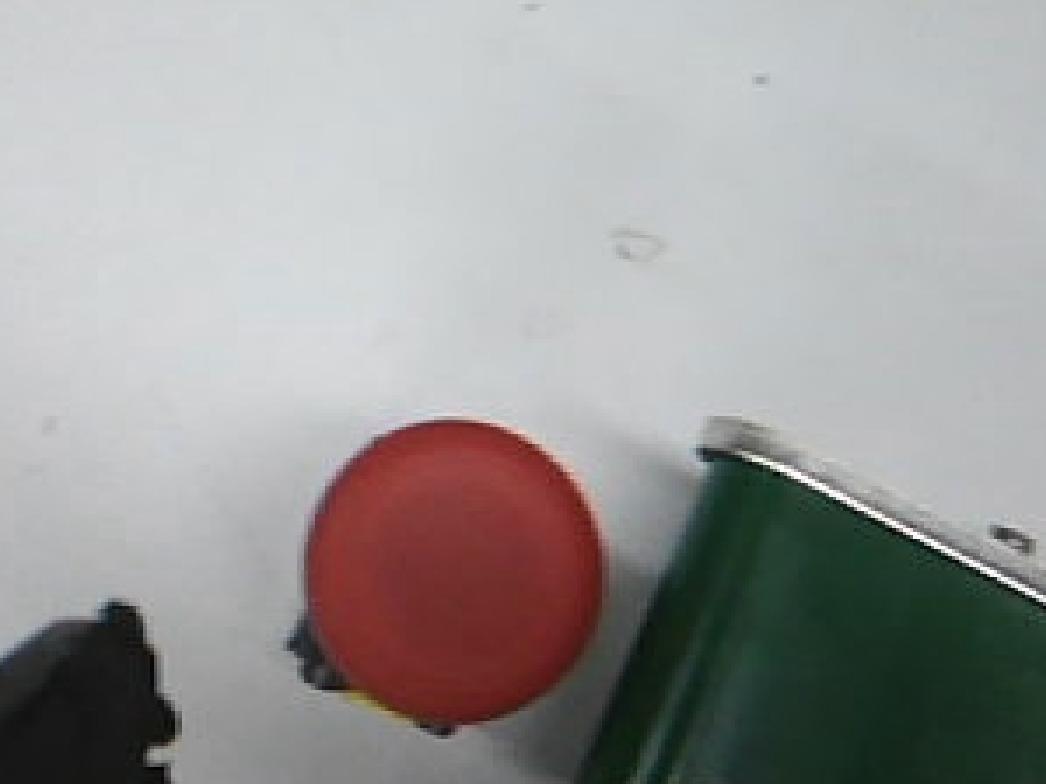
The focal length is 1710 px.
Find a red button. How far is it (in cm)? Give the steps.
Location: (456, 568)
Endpoints: (453, 421), (453, 722)
Apparent size = 722 − 421 = 301 px
Actual size ≈ 3.8 cm
Distance from the camera = focal length × actual size / apparent size = 1710 × 3.8 / 301 = 21.6 cm
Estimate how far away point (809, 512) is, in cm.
23.4
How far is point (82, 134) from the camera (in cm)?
29.1
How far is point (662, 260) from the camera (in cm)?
30.9
